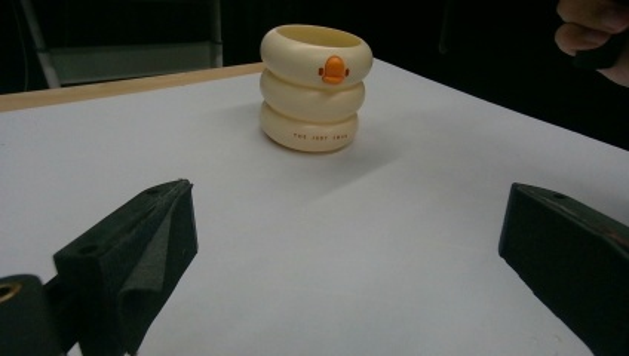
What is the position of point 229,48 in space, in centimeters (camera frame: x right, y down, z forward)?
(-43.8, -67.6, 167.2)

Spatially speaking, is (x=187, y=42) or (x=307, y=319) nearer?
(x=307, y=319)

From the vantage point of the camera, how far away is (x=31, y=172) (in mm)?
240

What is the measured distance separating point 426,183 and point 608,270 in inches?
9.41

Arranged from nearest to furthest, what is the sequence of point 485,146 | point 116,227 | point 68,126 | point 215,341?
1. point 116,227
2. point 215,341
3. point 68,126
4. point 485,146

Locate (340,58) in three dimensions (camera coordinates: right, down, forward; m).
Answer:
(0.022, -0.096, 0.258)

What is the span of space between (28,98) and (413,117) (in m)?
0.463

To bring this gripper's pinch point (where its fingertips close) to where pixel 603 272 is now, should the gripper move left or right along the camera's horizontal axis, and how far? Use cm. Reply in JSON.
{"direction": "right", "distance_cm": 4.8}

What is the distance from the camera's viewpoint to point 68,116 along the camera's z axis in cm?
31.4

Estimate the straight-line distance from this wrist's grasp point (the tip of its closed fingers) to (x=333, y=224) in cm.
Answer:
12.7

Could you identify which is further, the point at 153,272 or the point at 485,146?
the point at 485,146

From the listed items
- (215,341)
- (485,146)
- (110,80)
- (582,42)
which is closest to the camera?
(215,341)

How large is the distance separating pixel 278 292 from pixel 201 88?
321mm

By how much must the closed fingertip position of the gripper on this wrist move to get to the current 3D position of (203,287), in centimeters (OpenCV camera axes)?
(-7.2, 5.5, 6.9)

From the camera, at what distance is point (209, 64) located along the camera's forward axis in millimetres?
1681

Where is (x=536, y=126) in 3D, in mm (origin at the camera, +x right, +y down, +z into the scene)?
(311, -71, 444)

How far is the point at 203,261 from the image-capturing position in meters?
0.195

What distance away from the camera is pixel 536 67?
638 mm

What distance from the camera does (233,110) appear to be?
372 millimetres

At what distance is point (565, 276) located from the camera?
0.072 meters

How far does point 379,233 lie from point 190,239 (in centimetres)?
17.2

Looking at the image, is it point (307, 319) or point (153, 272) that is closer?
point (153, 272)

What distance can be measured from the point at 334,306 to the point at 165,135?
229mm

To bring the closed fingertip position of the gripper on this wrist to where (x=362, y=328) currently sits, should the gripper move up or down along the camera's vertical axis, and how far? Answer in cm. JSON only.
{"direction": "down", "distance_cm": 7.5}

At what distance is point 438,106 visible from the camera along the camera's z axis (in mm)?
463

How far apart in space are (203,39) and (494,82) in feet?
4.555

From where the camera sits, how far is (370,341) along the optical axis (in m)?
0.168
